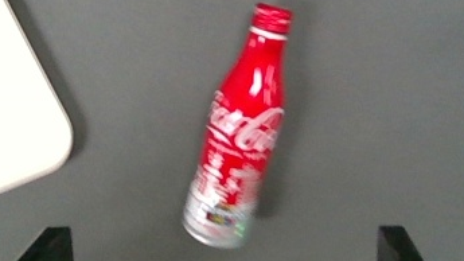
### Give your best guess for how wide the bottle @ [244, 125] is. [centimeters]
5.2

